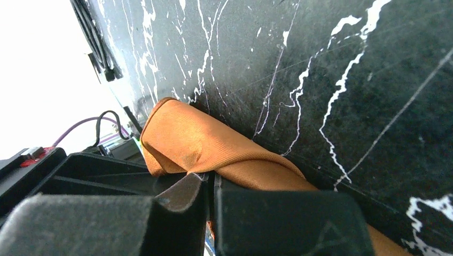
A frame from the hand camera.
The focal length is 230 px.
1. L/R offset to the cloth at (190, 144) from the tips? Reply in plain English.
Should be 0.4 inches left.
